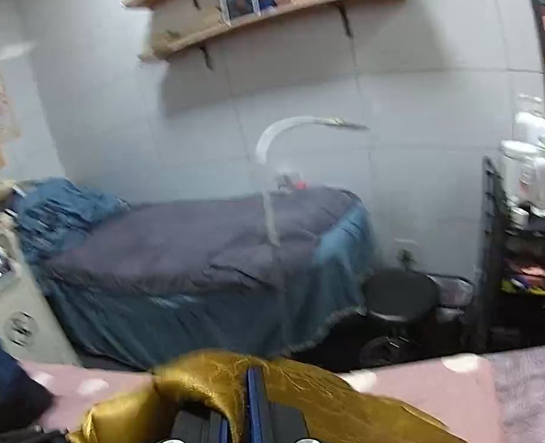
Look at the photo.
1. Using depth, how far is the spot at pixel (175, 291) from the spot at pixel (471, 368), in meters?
Estimated: 0.998 m.
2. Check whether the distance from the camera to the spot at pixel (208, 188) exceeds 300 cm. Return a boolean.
False
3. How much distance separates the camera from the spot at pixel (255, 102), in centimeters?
Estimated at 166.0 cm.
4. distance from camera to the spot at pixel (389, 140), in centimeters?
142.6 cm or so.
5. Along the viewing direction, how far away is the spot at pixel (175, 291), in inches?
Depth: 49.6 in.
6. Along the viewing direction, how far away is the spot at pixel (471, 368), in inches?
Depth: 22.4 in.
